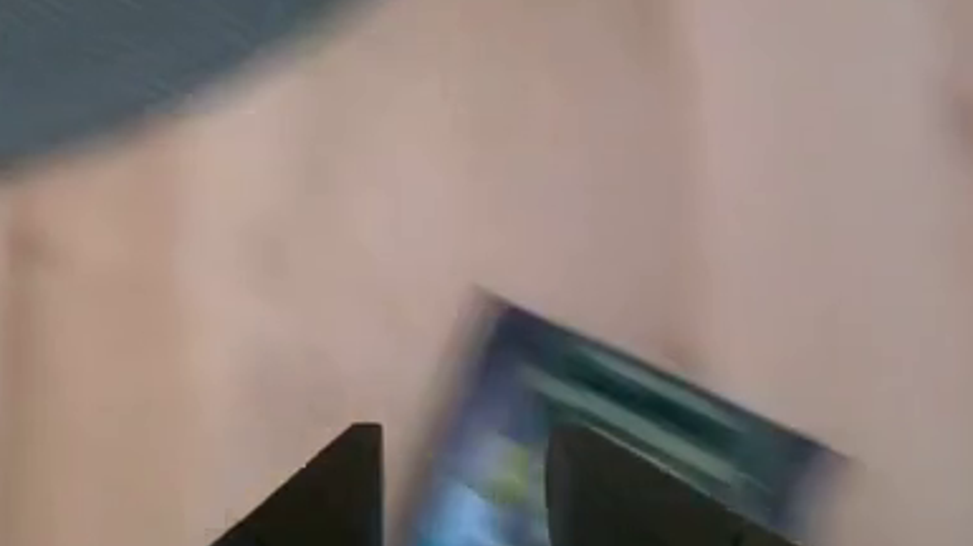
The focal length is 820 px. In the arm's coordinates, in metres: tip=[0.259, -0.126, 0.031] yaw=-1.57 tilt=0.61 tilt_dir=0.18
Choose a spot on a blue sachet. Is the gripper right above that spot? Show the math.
Blue sachet: at (489, 524)
Where the gripper would land: (476, 480)
Gap right in the image: about 0.002 m
Gap up in the image: about -0.007 m
Image right, in the arm's axes = (cos(yaw), sin(yaw)) = (cos(-1.57), sin(-1.57)) = (0.001, -1.000)
Image up, in the arm's axes = (-sin(yaw), cos(yaw)) = (1.000, 0.001)
Move = gap right * image right + gap up * image up = 0.002 * (0.001, -1.000) + (-0.007) * (1.000, 0.001) = (-0.007, -0.002) m
New position = tip + move = (0.259, -0.126) + (-0.007, -0.002) = (0.252, -0.128) m
Length of the move = sqrt((-0.007)^2 + (-0.002)^2) = 0.007 m
Lined up (within 0.02 m)? 0.007 < 0.02, so yes
